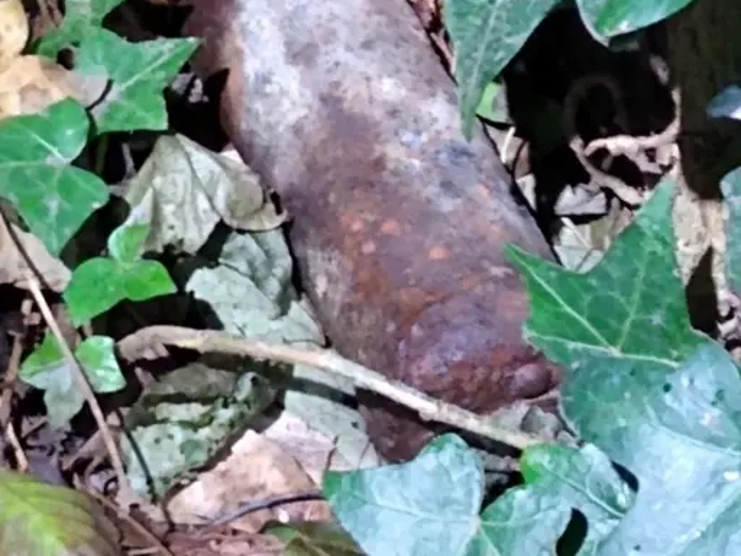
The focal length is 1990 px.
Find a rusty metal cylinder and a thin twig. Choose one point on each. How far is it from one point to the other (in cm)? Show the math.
Rusty metal cylinder: at (361, 149), depth: about 71.7 cm
Thin twig: at (323, 364), depth: about 68.7 cm
Difference in the image plane: about 7.5 cm
Depth difference = 71.7 - 68.7 = 3.0 cm
Straight-line distance = sqrt(difference in the image plane^2 + depth difference^2) = sqrt(7.5^2 + 3.0^2) = 8.1 cm
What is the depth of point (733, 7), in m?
0.664
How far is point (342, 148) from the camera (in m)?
0.721
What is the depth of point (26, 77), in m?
0.759
